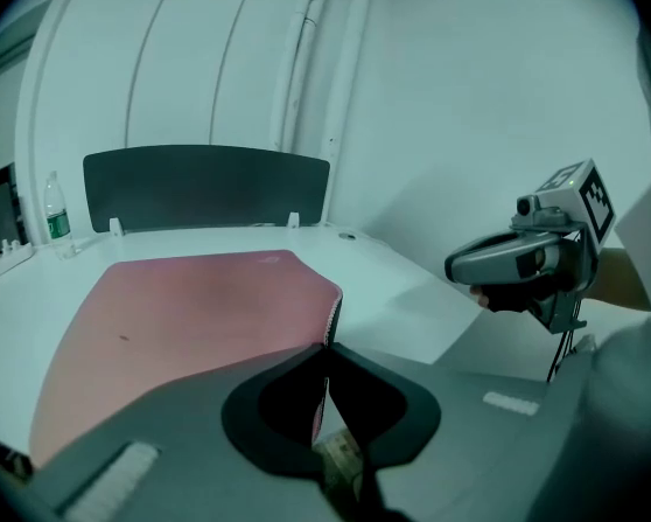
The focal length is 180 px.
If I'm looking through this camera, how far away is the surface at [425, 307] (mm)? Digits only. 337
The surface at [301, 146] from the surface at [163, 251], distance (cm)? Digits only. 59.2
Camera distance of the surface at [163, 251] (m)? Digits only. 0.335
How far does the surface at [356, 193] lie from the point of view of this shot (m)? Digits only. 0.787
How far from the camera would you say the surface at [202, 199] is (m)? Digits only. 0.447
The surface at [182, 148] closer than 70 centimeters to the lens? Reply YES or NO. YES
